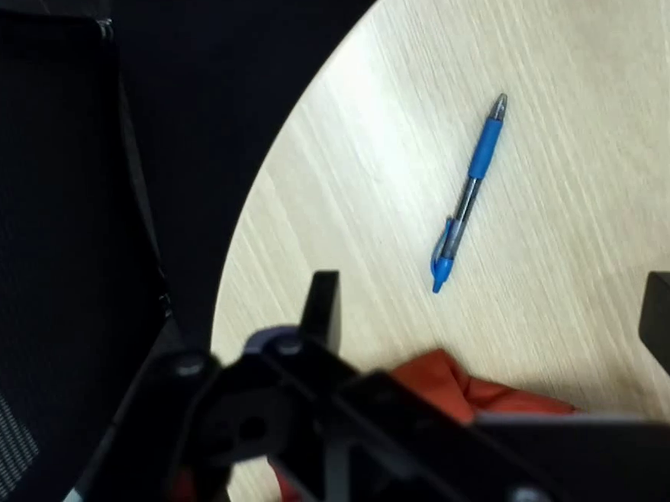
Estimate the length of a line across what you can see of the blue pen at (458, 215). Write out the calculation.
Real size ≈ 13.2 cm
Edge pixels: (433, 285), (502, 94)
Size in the image = sqrt((502 - 433)^2 + (285 - 94)^2) = 203 px
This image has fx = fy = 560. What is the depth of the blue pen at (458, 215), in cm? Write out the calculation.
Distance from the camera = focal length * real size / size in the image = 560 * 13.2 / 203 = 36.4 cm
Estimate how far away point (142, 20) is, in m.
0.57
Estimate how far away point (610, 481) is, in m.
0.08
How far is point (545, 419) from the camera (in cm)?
9.8
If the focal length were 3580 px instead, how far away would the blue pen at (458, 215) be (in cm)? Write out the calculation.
Distance from the camera = focal length * real size / size in the image = 3580 * 13.2 / 203 = 232.8 cm
